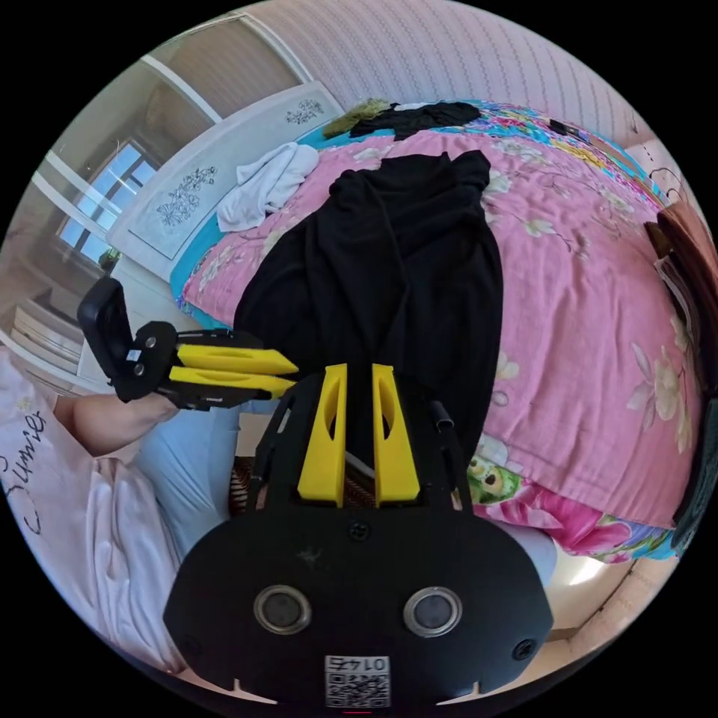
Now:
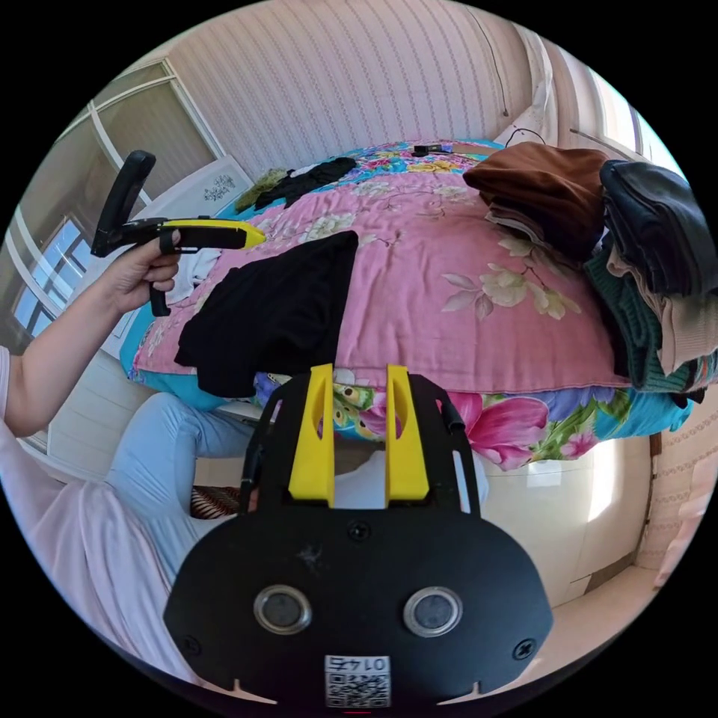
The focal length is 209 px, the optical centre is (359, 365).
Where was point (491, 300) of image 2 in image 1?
[655, 404]
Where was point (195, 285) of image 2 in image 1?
[267, 213]
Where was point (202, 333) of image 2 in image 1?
[271, 291]
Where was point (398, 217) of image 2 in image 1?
[571, 209]
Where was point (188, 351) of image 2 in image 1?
[249, 313]
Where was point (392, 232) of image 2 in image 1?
[568, 230]
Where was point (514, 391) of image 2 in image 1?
[624, 518]
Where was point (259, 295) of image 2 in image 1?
[375, 259]
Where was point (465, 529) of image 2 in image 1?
on the gripper
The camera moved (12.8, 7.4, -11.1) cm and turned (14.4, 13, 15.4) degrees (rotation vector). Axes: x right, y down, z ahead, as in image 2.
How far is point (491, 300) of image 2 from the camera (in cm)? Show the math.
Match in image 1: (655, 404)
Lens distortion: too large to triangulate
Estimated depth ≈ 24.9 cm
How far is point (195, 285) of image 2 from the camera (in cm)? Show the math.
Match in image 1: (267, 213)
Lens distortion: too large to triangulate
Estimated depth ≈ 57.1 cm
